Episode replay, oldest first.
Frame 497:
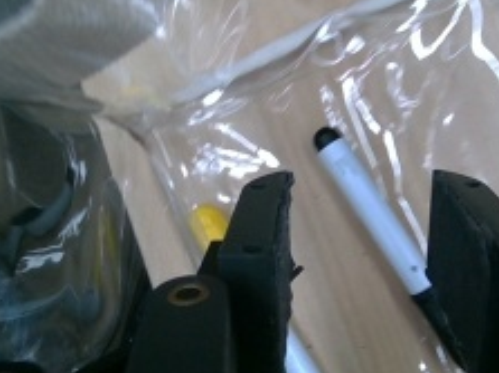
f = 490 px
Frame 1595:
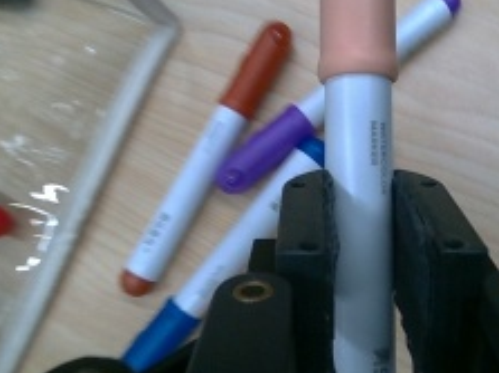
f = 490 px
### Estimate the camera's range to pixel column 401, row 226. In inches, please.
Around 3.6 inches

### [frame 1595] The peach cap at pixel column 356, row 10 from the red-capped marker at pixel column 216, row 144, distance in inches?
Around 4.7 inches

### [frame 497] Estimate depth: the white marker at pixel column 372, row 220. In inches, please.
Around 8.9 inches

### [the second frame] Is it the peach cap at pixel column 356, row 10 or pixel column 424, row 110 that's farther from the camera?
Pixel column 424, row 110

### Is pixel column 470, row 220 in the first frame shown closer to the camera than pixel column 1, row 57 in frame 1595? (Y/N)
Y

